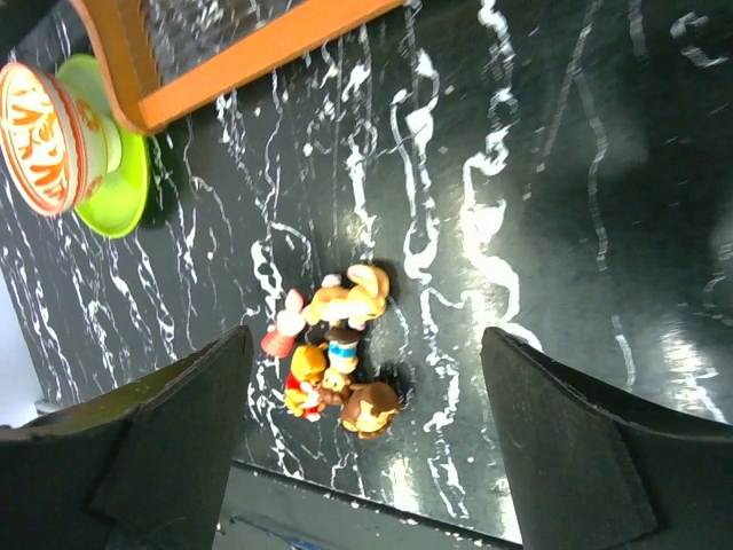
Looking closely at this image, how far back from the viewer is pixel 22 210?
540 millimetres

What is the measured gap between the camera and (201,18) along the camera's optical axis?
0.992 feet

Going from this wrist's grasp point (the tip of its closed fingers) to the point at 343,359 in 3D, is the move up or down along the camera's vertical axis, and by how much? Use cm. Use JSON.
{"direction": "down", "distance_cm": 3.2}

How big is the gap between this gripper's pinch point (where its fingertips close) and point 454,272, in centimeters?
11.4

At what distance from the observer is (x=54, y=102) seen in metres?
0.316

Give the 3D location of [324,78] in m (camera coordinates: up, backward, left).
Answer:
(0.118, -0.263, 0.027)

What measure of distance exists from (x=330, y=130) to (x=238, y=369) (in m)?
0.183

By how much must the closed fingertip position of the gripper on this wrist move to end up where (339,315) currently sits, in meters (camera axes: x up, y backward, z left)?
(-0.003, -0.130, 0.018)

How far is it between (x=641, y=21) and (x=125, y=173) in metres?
0.390

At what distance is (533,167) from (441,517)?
9.17 inches

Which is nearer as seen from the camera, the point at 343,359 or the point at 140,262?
the point at 343,359

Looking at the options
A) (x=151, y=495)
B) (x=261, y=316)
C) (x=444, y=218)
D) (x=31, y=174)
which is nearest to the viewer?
(x=151, y=495)

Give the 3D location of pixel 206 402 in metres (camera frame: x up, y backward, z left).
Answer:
(-0.028, -0.103, 0.038)

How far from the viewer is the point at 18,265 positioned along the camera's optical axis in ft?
1.931

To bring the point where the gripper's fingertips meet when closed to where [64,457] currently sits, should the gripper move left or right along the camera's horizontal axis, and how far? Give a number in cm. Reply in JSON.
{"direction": "left", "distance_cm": 3.7}

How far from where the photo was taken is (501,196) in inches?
8.84

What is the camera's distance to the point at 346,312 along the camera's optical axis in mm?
275

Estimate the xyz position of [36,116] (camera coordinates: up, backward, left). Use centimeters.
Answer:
(14.0, -38.1, 28.8)

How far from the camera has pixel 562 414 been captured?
8.3cm

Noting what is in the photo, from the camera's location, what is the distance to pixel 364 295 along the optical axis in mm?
263

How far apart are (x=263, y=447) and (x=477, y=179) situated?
29.6 centimetres

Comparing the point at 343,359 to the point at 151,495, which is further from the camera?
the point at 343,359

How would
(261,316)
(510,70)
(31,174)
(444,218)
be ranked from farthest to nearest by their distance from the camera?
(31,174)
(261,316)
(444,218)
(510,70)

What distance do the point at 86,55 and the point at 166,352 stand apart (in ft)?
0.905

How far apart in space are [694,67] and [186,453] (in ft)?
0.710

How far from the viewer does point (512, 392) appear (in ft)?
0.363

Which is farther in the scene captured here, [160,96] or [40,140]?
[40,140]
